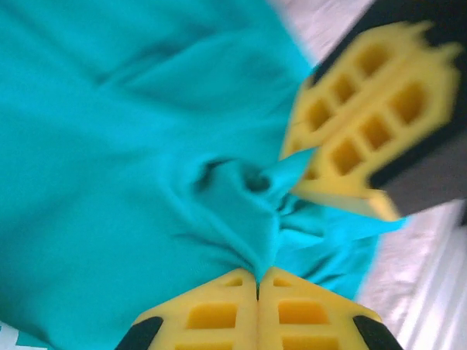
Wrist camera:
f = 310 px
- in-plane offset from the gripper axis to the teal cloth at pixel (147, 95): left 6 cm, up 4 cm
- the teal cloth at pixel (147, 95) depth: 17 cm
